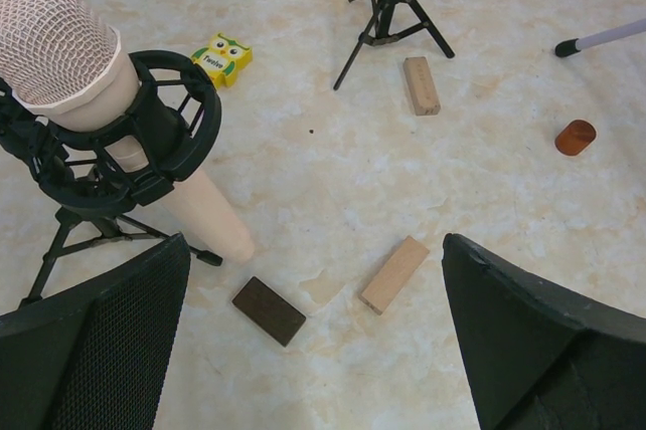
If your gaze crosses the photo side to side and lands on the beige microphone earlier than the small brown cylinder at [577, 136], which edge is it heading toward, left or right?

Right

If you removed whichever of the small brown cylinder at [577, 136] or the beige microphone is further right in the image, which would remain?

The beige microphone

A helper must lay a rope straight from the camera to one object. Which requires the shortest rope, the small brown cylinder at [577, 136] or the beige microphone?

The beige microphone

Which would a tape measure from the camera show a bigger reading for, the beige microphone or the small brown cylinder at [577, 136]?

The small brown cylinder

